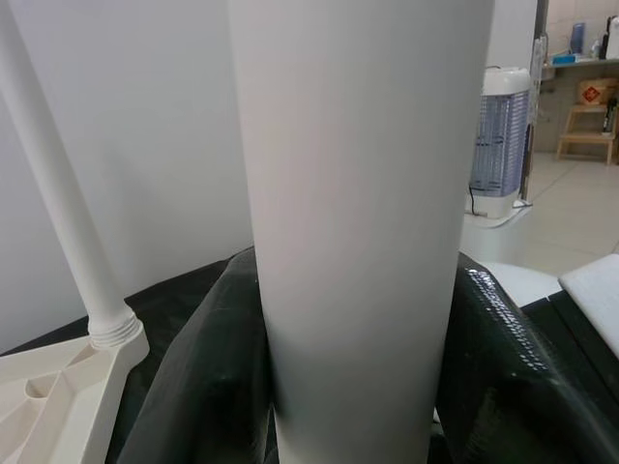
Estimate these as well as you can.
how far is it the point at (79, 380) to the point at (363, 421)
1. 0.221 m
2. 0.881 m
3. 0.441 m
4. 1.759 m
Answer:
3. 0.441 m
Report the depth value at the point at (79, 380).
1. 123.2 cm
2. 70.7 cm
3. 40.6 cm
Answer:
3. 40.6 cm
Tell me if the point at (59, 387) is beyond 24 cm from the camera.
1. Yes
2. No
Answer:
1. Yes
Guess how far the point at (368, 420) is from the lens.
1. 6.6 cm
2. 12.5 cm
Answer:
1. 6.6 cm
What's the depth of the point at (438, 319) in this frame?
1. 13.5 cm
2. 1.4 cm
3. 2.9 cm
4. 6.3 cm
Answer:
4. 6.3 cm
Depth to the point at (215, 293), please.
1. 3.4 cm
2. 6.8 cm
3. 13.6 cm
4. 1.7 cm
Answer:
2. 6.8 cm
